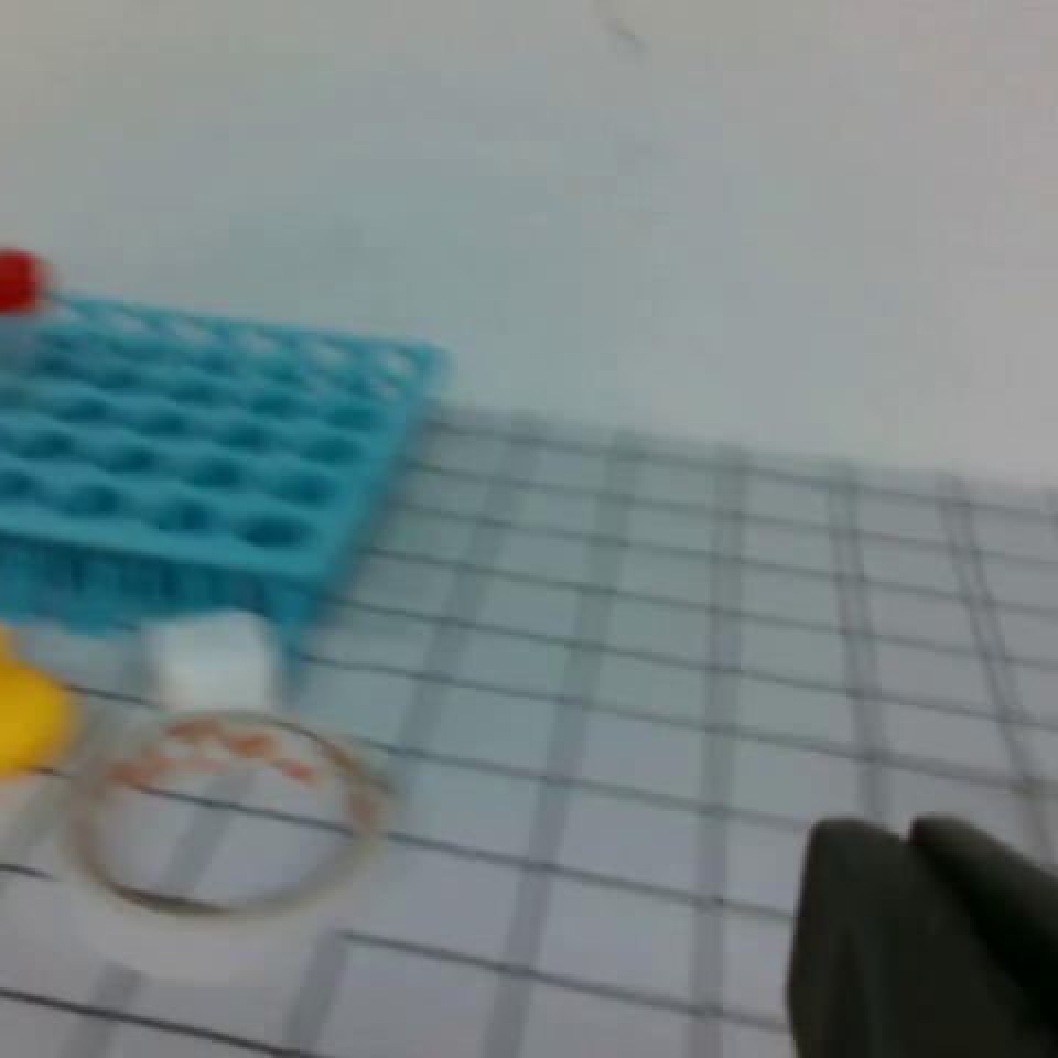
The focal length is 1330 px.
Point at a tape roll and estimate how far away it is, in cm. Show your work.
Pixel: (177, 937)
Edge pixels: (64, 828), (371, 862)
Size in the image = √((371 - 64)² + (862 - 828)²) = 309 px
True size ≈ 8.0 cm
Distance = focal length × true size / size in the image = 1330 × 8.0 / 309 = 34.4 cm
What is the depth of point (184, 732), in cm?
38.7
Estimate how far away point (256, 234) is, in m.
0.627
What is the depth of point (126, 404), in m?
0.504
